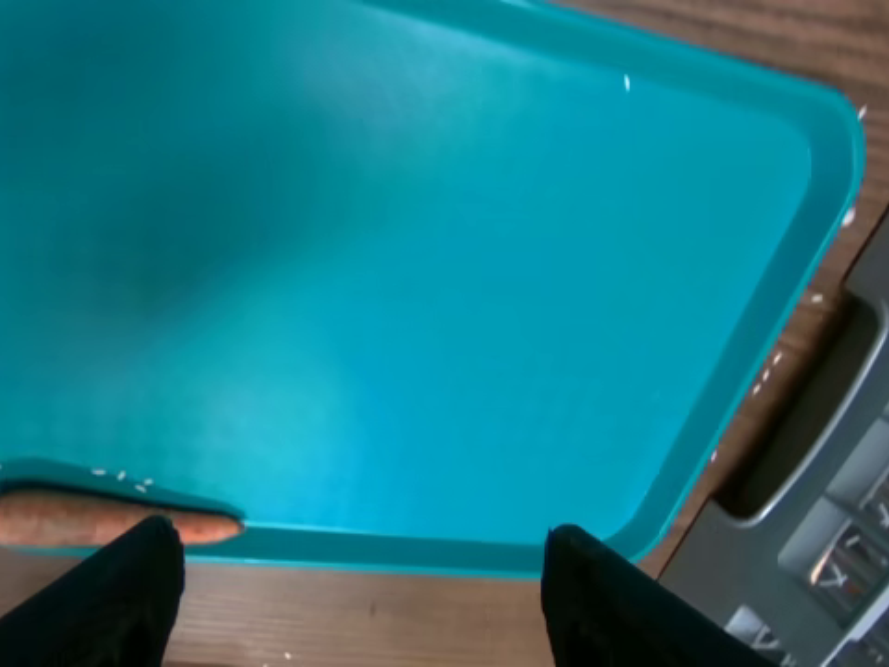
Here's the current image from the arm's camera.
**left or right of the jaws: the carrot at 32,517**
left

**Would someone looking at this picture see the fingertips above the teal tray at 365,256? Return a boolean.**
false

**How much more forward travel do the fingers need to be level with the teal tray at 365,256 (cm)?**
19.5 centimetres

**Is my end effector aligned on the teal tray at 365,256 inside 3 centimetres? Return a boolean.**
true

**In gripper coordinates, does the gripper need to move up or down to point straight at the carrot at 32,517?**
down

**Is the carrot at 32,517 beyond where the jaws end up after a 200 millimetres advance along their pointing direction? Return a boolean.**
false

